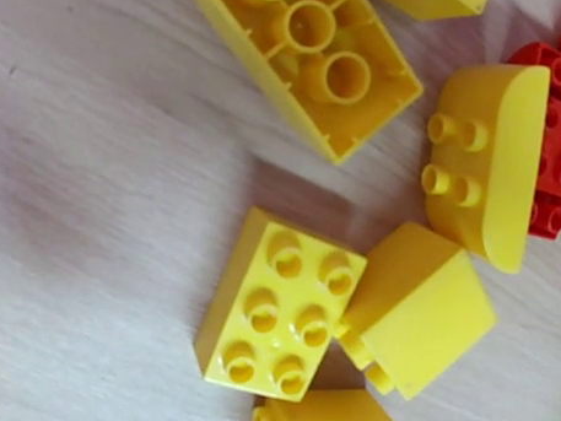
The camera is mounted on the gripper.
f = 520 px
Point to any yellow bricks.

(282, 316)

